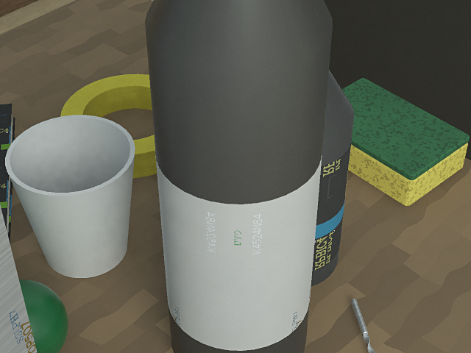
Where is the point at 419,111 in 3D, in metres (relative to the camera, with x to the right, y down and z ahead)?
(0.148, -0.052, 0.676)

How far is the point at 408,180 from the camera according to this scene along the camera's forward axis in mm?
622

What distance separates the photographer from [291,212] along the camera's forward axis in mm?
428

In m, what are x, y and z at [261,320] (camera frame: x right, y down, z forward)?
(0.015, 0.081, 0.472)

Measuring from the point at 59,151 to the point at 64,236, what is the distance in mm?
71

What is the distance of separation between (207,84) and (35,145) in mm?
241

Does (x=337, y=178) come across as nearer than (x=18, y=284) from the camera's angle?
No

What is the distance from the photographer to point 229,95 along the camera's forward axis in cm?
36.9

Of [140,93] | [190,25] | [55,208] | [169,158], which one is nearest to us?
[190,25]

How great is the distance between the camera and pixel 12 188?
654mm

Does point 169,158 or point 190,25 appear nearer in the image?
point 190,25

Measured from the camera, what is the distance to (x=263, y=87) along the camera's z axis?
1.208ft

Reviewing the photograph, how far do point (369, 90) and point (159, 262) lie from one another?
236 mm

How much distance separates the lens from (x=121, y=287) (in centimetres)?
57.7

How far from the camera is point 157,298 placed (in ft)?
1.866

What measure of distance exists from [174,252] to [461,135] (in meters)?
0.294

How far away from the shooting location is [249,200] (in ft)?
1.346

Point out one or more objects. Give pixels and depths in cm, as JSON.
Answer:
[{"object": "cup", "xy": [74, 165], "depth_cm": 59.7}]
